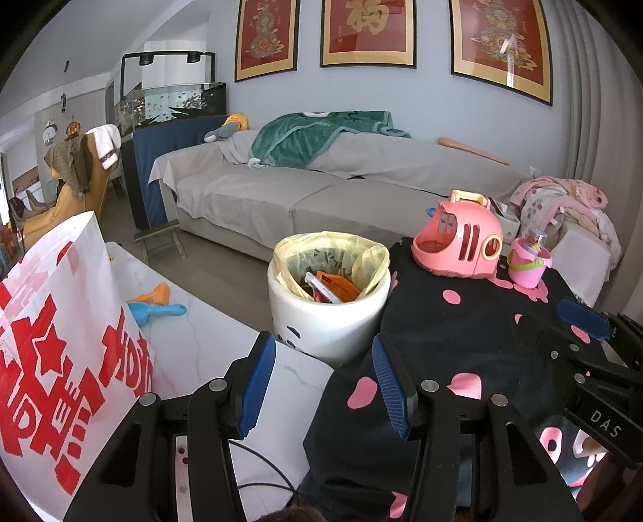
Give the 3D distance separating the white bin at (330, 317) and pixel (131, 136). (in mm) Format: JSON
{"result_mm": 2000}
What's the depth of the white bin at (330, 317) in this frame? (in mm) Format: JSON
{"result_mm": 384}
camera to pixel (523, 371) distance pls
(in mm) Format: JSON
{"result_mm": 267}
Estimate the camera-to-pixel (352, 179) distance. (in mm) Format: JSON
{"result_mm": 1353}
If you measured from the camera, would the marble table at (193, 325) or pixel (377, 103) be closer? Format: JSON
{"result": "marble table at (193, 325)"}
